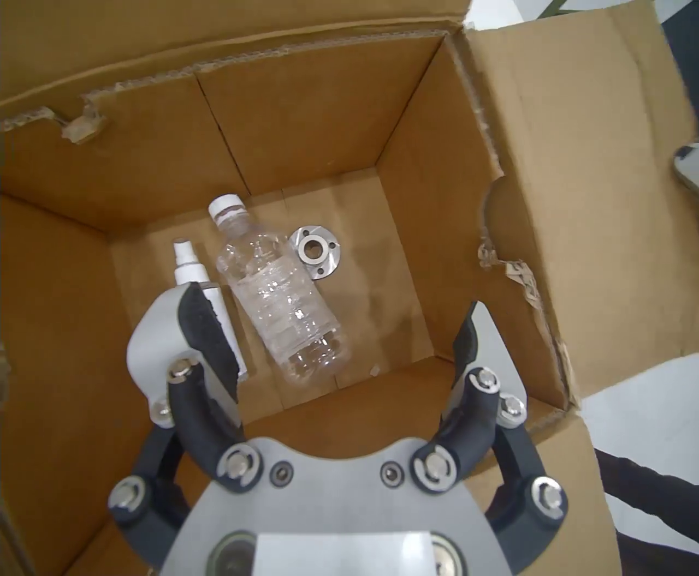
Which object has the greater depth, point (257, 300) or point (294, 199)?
point (294, 199)
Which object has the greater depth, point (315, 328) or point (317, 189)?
point (317, 189)
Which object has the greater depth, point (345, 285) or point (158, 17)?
point (345, 285)
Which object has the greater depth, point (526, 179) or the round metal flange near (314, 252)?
round metal flange near (314, 252)
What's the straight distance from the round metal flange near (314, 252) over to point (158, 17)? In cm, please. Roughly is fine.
23
